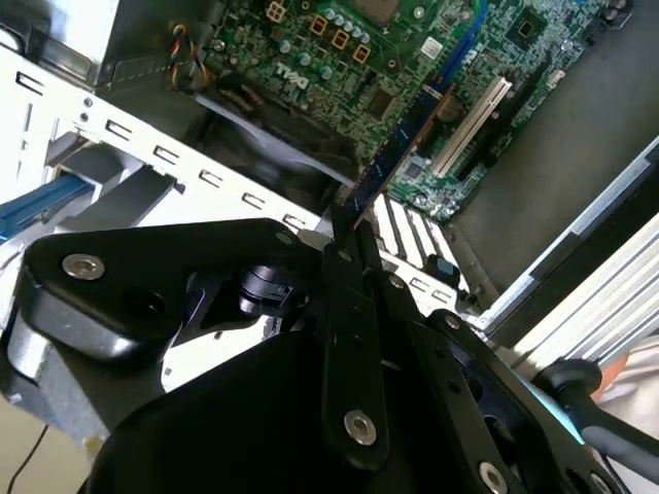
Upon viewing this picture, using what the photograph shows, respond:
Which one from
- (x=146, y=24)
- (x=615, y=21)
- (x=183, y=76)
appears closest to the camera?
(x=146, y=24)

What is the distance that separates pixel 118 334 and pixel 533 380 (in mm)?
529

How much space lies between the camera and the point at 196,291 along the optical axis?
0.090 meters

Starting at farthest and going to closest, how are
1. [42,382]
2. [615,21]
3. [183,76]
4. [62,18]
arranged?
[615,21]
[183,76]
[62,18]
[42,382]

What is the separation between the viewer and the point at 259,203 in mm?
196

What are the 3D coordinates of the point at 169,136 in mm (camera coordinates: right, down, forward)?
(-72, -49, 183)

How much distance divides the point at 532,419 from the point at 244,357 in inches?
2.53

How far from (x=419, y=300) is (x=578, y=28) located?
0.793 ft

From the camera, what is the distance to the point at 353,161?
24.3 centimetres

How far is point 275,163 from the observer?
20.2 cm

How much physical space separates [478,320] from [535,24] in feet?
0.729

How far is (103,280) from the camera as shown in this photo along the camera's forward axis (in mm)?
71

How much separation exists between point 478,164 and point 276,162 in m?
0.212

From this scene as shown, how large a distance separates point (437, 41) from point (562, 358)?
1.273ft

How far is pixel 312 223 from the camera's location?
201mm

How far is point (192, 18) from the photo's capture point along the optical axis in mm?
264

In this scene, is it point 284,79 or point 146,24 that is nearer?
point 146,24

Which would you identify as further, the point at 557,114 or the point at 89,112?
the point at 557,114

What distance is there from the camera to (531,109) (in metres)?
0.323

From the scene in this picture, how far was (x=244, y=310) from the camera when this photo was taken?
10.4 cm

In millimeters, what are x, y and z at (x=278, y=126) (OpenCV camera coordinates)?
(-28, -67, 226)

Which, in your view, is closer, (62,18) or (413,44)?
(62,18)

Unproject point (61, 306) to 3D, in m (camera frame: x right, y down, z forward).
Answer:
(-0.043, 0.010, 0.064)
